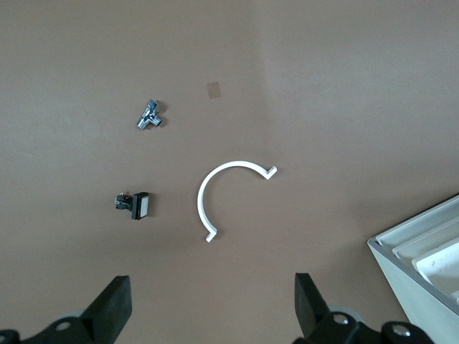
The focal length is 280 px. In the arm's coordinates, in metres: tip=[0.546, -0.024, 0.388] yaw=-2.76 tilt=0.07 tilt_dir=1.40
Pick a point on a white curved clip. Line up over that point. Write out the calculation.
White curved clip: at (234, 164)
Going straight down, the gripper lands at: (233, 177)
Error right in the picture ≈ 0.003 m
Error up in the picture ≈ 0.026 m
Picture right, in the arm's axes = (cos(yaw), sin(yaw)) = (cos(-2.76), sin(-2.76)) = (-0.928, -0.372)
Picture up, in the arm's axes = (-sin(yaw), cos(yaw)) = (0.372, -0.928)
Move = error right * picture right + error up * picture up = 0.003 * (-0.928, -0.372) + 0.026 * (0.372, -0.928) = (0.007, -0.025) m
Goal = tip + move = (0.546, -0.024) + (0.007, -0.025) = (0.553, -0.049) m
Distance to move = sqrt(0.007^2 + (-0.025)^2) = 0.026 m
Lined up before the move (within 0.02 m)? 0.026 >= 0.02, so no
